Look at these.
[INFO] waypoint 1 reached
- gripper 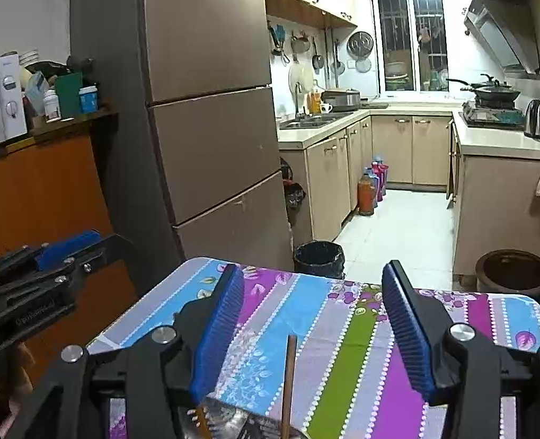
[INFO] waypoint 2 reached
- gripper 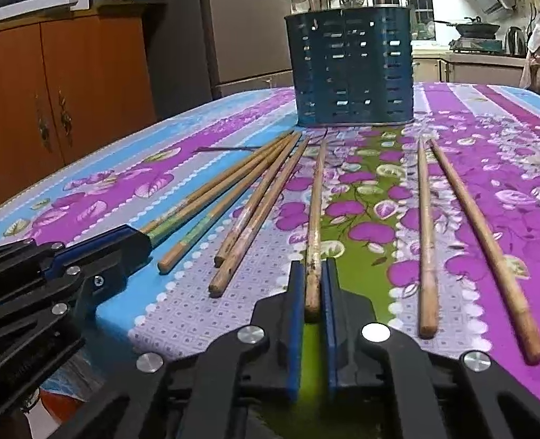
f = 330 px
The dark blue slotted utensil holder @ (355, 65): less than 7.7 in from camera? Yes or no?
no
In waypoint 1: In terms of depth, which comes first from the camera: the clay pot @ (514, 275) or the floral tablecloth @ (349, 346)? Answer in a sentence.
Of the floral tablecloth @ (349, 346) and the clay pot @ (514, 275), the one nearer the lens is the floral tablecloth.
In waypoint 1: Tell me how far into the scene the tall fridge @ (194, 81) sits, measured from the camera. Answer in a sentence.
The depth of the tall fridge @ (194, 81) is 34.4 in.
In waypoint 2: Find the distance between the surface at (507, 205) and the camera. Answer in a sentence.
Along the camera's viewing axis, the surface at (507, 205) is 6.2 in out.
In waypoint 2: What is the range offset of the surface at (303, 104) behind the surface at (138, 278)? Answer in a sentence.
The depth gap between the surface at (138, 278) and the farther surface at (303, 104) is 8.5 in.
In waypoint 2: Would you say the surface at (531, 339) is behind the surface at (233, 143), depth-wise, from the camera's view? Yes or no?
no
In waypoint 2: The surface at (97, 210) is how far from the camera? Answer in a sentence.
In camera coordinates, the surface at (97, 210) has a depth of 10.0 in.
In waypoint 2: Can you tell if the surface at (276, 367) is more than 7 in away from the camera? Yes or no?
no
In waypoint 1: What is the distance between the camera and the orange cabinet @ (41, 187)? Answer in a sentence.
The estimated depth of the orange cabinet @ (41, 187) from the camera is 29.9 in.
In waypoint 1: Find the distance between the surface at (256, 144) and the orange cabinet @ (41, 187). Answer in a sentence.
The orange cabinet @ (41, 187) lies at a distance from the surface at (256, 144) of about 29.7 in.
